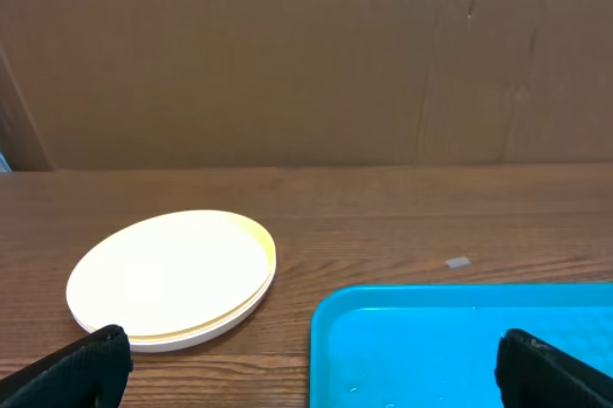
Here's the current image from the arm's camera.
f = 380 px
[request] Could you tell me how far to the left or right the tray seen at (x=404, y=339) is from the fingers? Answer in a sentence.
[reply] The off-center distance of the tray from the gripper centerline is 74 mm to the right.
[request] What is the distance between the camera and the tray? Answer in a sentence.
[reply] From where the picture was taken, the tray is about 309 mm away.
